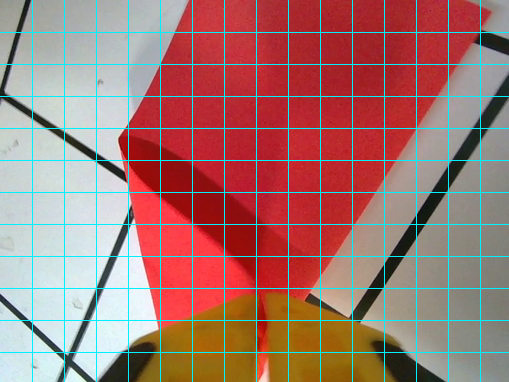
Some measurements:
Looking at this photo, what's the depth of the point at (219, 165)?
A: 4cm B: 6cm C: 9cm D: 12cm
D: 12cm
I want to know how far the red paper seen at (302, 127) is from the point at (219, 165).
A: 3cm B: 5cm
A: 3cm
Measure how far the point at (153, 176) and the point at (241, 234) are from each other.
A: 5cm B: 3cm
A: 5cm
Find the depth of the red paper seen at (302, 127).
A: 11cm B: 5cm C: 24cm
A: 11cm
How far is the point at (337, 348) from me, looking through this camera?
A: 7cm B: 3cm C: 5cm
A: 7cm
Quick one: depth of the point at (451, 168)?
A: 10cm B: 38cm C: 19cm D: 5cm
A: 10cm
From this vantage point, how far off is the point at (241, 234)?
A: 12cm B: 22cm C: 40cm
A: 12cm
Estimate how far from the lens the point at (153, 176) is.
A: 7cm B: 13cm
B: 13cm
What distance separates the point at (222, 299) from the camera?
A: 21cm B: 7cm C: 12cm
C: 12cm
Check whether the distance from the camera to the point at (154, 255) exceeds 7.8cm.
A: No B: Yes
B: Yes
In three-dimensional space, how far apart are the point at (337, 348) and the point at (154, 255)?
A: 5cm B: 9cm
B: 9cm
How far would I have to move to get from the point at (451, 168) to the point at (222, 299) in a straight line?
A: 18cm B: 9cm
B: 9cm
